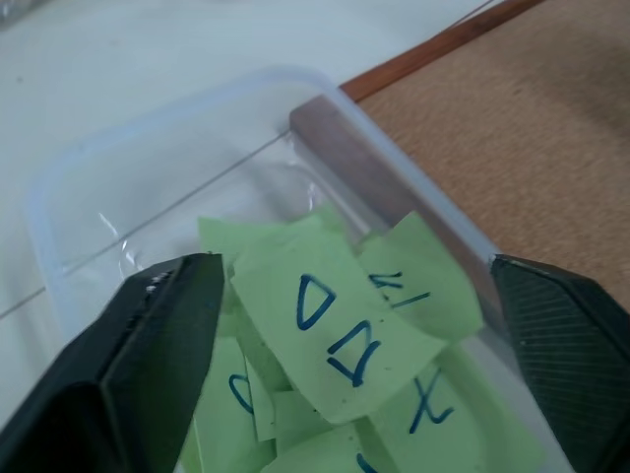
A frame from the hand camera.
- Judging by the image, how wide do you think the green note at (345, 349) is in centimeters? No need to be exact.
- 5 cm
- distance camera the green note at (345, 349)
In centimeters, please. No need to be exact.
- 15 cm
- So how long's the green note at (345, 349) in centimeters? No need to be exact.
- 7 cm
